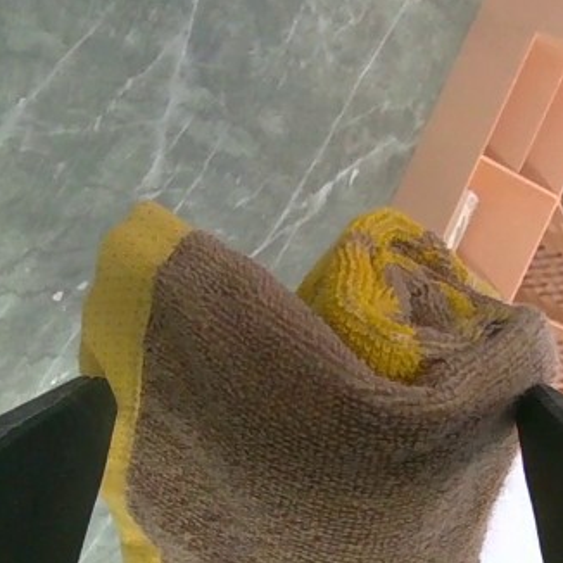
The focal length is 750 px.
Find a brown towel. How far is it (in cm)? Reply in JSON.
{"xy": [309, 470], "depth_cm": 13.3}
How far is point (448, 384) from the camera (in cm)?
13.1
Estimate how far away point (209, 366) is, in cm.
13.6
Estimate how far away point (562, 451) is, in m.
0.12
